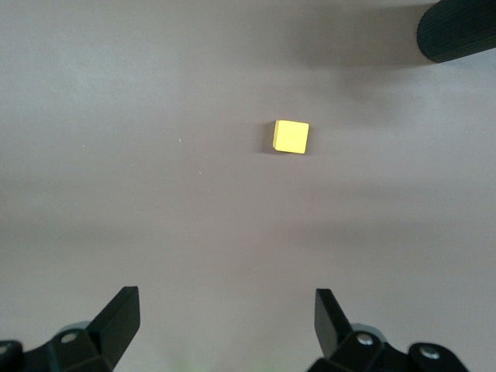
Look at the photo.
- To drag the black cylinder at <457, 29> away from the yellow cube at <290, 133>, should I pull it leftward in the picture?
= no
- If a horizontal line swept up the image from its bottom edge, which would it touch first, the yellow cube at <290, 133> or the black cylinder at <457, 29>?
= the yellow cube
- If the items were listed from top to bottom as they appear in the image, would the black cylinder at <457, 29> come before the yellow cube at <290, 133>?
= yes
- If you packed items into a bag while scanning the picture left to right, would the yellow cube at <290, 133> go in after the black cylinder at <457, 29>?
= no
